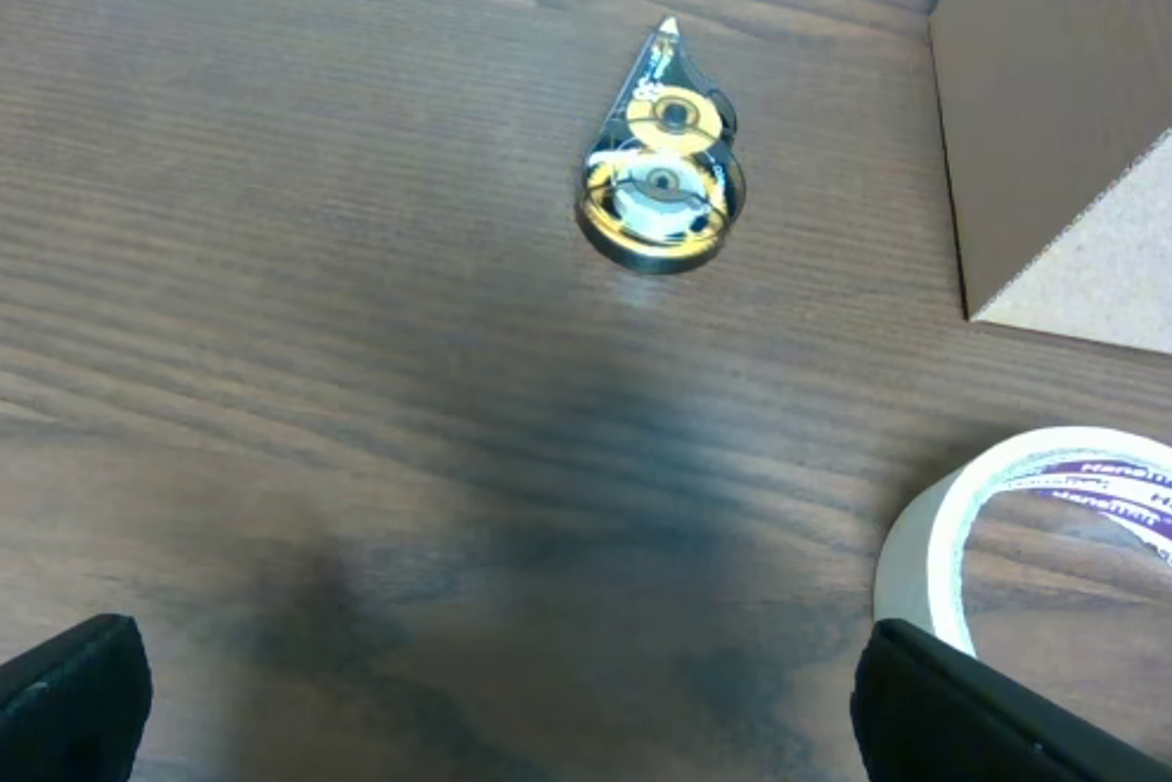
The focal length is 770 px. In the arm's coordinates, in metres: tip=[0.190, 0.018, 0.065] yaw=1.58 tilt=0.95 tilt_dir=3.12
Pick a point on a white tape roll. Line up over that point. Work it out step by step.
White tape roll: pixel (1109, 470)
Where the gripper would land: (475, 716)
Gap right in the image ≈ 0.143 m
Gap up in the image ≈ 0.052 m
Image right, in the arm's axes = (cos(yaw), sin(yaw)) = (cos(1.58), sin(1.58)) = (-0.009, 1.000)
Image up, in the arm's axes = (-sin(yaw), cos(yaw)) = (-1.000, -0.009)
Move = gap right × image right + gap up × image up = 0.143 × (-0.009, 1.000) + 0.052 × (-1.000, -0.009) = (-0.053, 0.143) m
Goal = tip + move = (0.190, 0.018) + (-0.053, 0.143) = (0.137, 0.161) m
Length of the move = √((-0.053)² + 0.143²) = 0.153 m
Lined up already (within 0.02 m)? 0.153 ≥ 0.02, so no
